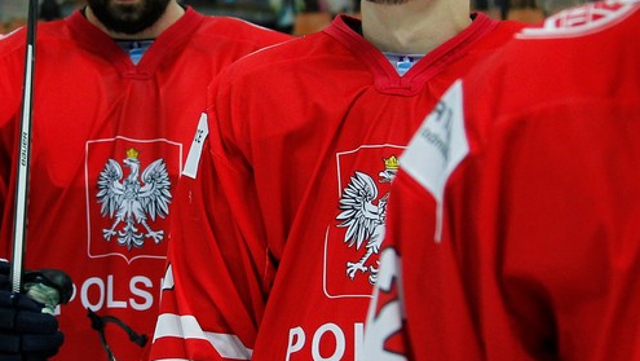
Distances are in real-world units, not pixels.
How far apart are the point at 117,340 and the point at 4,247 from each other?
1.02ft

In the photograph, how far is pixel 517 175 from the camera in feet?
4.26

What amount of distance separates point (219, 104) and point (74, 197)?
69 centimetres

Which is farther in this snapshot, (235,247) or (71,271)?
(71,271)

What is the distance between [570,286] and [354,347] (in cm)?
98

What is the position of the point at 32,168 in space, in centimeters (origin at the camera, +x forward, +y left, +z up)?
(300, 56, 2)

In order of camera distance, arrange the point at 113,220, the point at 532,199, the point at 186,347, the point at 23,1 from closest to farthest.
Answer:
the point at 532,199 < the point at 186,347 < the point at 113,220 < the point at 23,1

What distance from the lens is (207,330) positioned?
7.40 feet

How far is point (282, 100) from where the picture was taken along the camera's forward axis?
2358 millimetres

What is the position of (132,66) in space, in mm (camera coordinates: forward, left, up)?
(3077, 373, 226)

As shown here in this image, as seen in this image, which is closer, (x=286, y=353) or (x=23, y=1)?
(x=286, y=353)

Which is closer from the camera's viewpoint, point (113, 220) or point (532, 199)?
point (532, 199)

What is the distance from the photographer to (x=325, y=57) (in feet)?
7.97

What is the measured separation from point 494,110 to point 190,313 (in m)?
1.02

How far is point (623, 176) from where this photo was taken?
1280 mm

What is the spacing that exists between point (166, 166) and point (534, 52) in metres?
1.71

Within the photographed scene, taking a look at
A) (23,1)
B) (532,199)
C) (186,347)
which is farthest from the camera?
(23,1)

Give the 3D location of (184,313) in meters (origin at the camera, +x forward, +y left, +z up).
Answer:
(2.26, 0.20, -0.19)

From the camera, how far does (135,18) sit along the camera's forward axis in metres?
3.04

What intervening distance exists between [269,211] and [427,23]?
0.41 m

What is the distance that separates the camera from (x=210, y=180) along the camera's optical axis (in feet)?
7.73

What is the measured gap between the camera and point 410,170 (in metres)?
1.38

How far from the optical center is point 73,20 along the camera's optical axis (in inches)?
124
